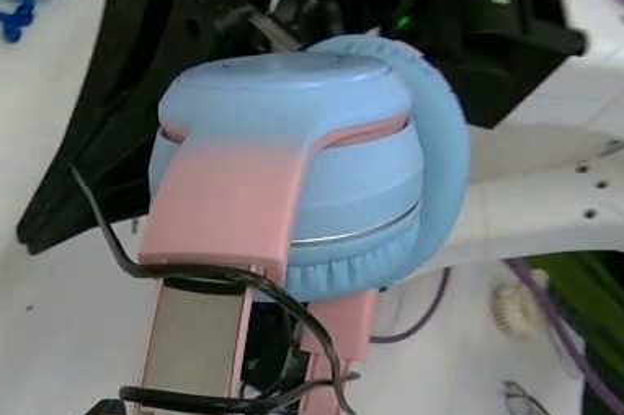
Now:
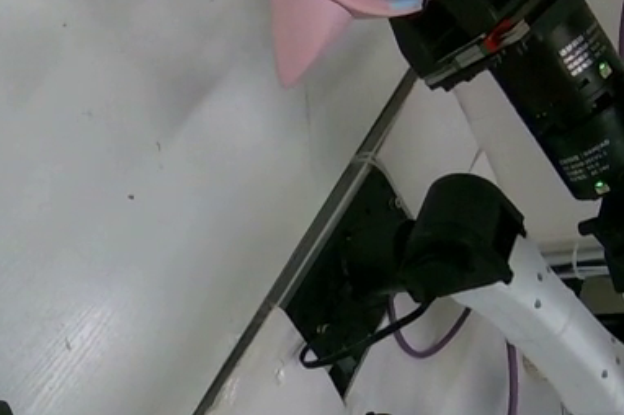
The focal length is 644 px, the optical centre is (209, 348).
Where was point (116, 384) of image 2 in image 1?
out of view
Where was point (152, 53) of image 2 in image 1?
[17, 180]
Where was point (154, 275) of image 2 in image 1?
[70, 368]
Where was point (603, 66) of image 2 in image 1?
moved
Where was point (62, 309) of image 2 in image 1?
out of view
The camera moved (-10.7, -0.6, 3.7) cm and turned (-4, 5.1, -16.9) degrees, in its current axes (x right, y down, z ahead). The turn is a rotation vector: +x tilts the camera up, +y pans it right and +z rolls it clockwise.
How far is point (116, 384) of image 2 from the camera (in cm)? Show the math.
Same point in image 1: out of view, so can't triangulate
Depth by eye: about 42.6 cm
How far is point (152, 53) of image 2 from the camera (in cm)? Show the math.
Same point in image 1: (17, 180)
Lens distortion: small
With the camera's turn undone = (17, 180) rotated by (4, -5.1, 16.9) degrees = (16, 66)
Disparity in x = 16 - 152 = -136 px
Pixels from centre = 16 - 209 = -193 px
Depth = (focal length * move right - pixels from centre * move ahead) / disparity = (644 * (-10.7) - (-193) * 3.7) / (-136) = (-6890.8 - (-714.1)) / (-136) = -6176.7 / (-136) = 45.4 cm
